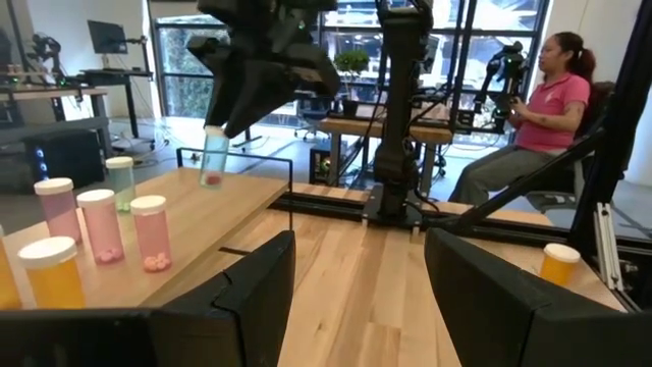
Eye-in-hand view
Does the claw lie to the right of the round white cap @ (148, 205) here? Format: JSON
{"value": true}
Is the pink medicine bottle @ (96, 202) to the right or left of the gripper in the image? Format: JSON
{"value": "left"}
